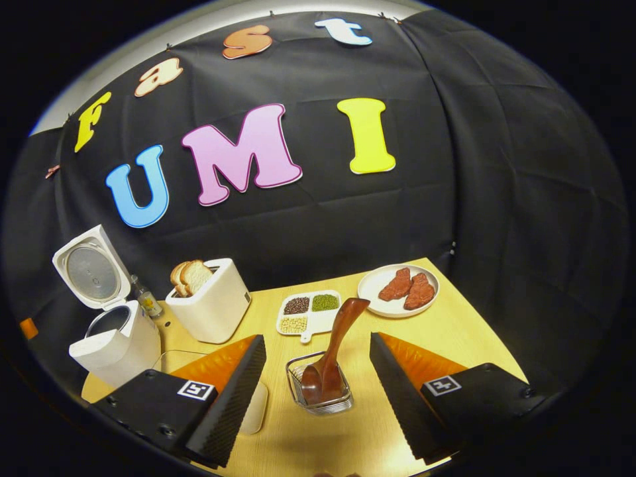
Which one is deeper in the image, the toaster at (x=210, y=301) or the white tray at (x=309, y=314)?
the white tray

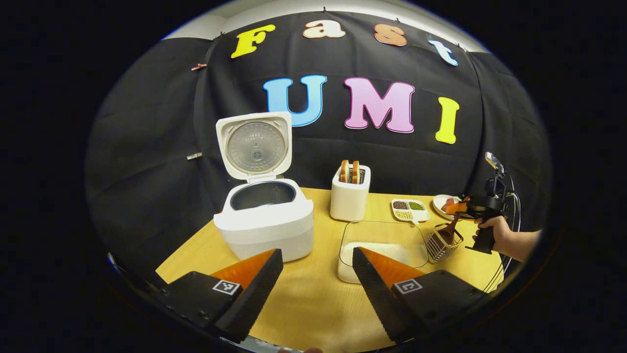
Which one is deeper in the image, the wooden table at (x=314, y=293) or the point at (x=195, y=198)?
the point at (x=195, y=198)

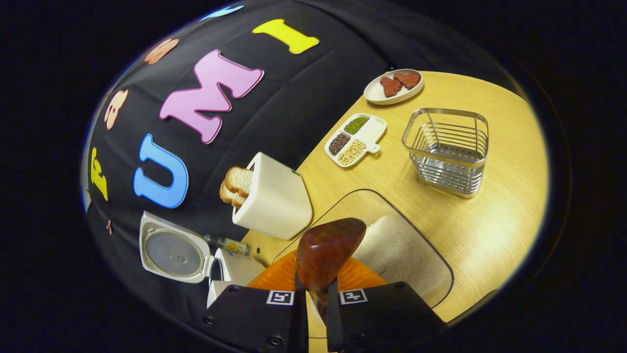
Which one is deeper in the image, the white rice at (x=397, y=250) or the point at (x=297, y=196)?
the point at (x=297, y=196)

